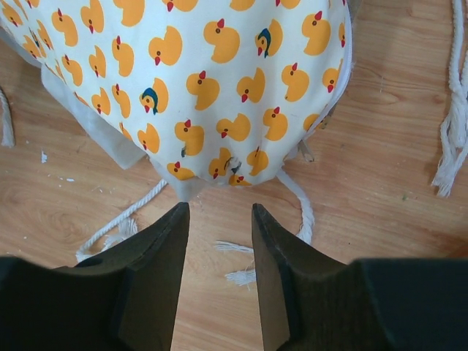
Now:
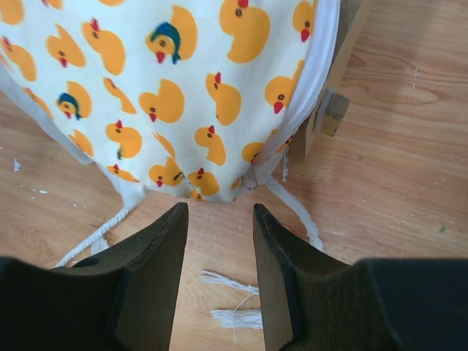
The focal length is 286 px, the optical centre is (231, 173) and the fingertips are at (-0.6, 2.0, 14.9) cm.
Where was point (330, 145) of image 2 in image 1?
[319, 135]
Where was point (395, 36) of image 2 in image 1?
[367, 52]
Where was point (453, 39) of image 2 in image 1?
[408, 56]
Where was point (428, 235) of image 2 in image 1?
[394, 202]
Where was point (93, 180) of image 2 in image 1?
[119, 168]
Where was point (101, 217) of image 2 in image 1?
[126, 200]
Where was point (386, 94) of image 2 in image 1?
[360, 96]
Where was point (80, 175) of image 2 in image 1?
[105, 164]
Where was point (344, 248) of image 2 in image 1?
[331, 216]
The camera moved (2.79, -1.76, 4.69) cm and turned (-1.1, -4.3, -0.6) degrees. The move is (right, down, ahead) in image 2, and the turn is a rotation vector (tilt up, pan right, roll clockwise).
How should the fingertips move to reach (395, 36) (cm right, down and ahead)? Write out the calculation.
Same point in image 1: (367, 52)
Lens distortion: small
With the camera's turn undone = (367, 52) rotated by (1.1, 4.3, 0.6) degrees = (397, 42)
Shift in y = 42 - 36 = 6 px, too small to triangulate
Depth ≈ 19.5 cm
Right of the camera ≈ 11.4 cm
Down from the camera ≈ -9.5 cm
From the fingertips = (right, down, depth) - fingertips = (11.4, -9.5, 19.5) - (-0.6, 2.0, 14.9) = (12.0, -11.5, 4.6) cm
Between the fingers? no
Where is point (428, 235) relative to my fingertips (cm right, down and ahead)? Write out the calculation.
Same point in image 1: (394, 202)
Lens distortion: small
With the camera's turn undone = (394, 202) rotated by (1.1, 4.3, 0.6) degrees = (423, 200)
Shift in y = 200 - 235 = -35 px
Pixels from centre = 200 - 173 = 27 px
Depth = (focal length · move down - pixels from centre · move ahead) / shift = (286 · (-1.76) - 27 · 4.69) / (-35) = (-503.36 - 126.63) / (-35) = -629.99 / (-35) = 18.0 cm
Right of the camera ≈ 12.6 cm
Down from the camera ≈ 3.9 cm
From the fingertips = (right, down, depth) - fingertips = (12.6, 3.9, 18.0) - (-0.6, 2.0, 14.9) = (13.2, 1.9, 3.1) cm
Between the fingers? no
